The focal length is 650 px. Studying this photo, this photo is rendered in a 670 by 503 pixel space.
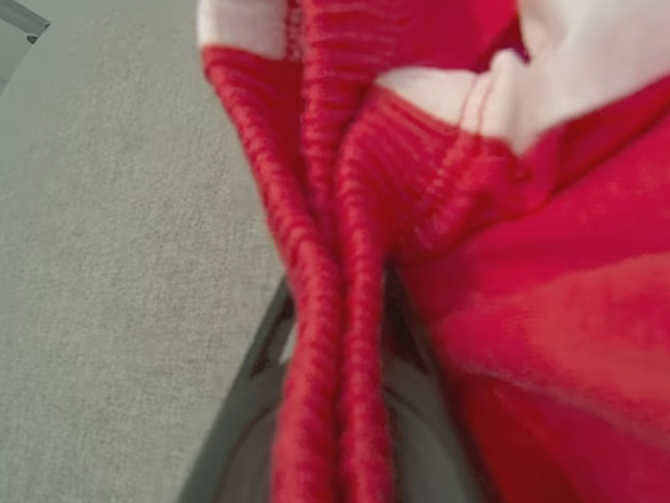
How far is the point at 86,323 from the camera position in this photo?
247mm

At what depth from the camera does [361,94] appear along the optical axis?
0.323ft

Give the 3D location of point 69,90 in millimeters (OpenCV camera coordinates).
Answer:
(-155, -93, 366)

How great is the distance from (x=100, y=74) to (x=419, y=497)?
1.065 ft

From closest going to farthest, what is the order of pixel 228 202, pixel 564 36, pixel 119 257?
pixel 564 36 → pixel 228 202 → pixel 119 257

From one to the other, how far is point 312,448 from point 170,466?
0.428ft

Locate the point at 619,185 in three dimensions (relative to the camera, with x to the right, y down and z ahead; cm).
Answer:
(4.3, -1.0, 10.0)

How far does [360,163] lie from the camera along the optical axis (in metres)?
0.10

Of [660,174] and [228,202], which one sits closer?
[660,174]

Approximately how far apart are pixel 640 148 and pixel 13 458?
0.25 meters

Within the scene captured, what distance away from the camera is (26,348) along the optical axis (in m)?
0.28

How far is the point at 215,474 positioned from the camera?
67 mm

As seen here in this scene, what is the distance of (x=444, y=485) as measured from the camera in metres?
0.07

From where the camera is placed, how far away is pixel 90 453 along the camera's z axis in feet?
0.71

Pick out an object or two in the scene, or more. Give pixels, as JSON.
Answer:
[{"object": "ribbed red waistband", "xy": [328, 282]}]

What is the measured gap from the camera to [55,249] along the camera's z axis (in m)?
0.29

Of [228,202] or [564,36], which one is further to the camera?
[228,202]

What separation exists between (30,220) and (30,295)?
52 millimetres
